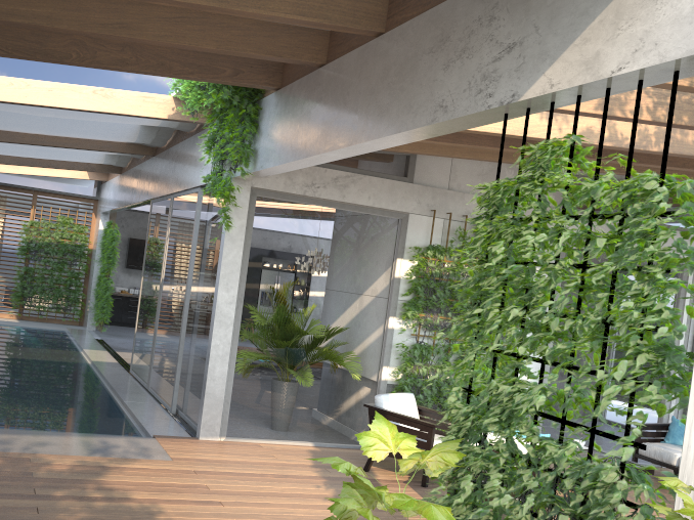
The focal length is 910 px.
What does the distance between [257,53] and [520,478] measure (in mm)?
4065

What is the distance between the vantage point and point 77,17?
6.34 meters

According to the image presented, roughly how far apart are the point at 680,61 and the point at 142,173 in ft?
42.6

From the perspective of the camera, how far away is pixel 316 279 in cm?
973

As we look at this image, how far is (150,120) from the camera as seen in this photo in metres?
11.3

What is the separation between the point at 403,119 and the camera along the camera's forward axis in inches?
213

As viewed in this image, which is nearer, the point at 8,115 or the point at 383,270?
the point at 383,270

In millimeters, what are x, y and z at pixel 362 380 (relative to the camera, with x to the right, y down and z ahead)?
(175, 1325, 9950)

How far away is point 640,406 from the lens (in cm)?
321

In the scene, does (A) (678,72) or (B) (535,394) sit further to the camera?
(B) (535,394)

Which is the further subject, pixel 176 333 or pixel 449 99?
pixel 176 333

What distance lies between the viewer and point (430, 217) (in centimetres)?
1017

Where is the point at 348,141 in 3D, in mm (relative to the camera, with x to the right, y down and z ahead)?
(10, -806, 6249)

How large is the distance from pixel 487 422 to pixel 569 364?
483mm

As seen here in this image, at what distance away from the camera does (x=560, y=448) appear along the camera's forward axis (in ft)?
12.2

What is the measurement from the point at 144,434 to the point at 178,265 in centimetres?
260

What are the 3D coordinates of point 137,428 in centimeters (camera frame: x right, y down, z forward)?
(-230, 185, 990)

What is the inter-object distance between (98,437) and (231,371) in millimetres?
1492

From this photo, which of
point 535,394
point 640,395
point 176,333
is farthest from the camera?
point 176,333

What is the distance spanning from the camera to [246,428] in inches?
373

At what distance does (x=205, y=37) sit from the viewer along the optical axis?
6.66 meters

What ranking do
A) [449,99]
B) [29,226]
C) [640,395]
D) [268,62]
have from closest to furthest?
[640,395], [449,99], [268,62], [29,226]

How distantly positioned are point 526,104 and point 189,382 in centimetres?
704
